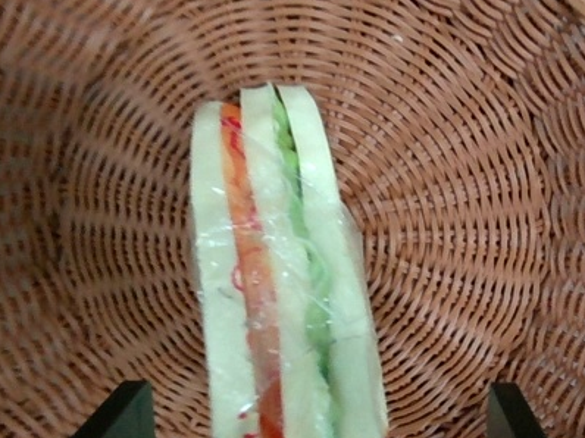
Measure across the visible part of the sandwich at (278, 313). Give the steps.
True span ≈ 5.1 cm
Opposite edges: (203, 322), (370, 304)
Span in pixels = √((370 − 203)² + (322 − 304)²) = 168 px
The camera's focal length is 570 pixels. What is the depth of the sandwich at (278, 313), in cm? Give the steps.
Distance = focal length × true span ÷ span in pixels = 570 × 5.1 ÷ 168 = 17.3 cm
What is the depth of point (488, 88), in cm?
24.1
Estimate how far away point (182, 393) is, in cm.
26.1
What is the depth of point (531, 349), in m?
0.252
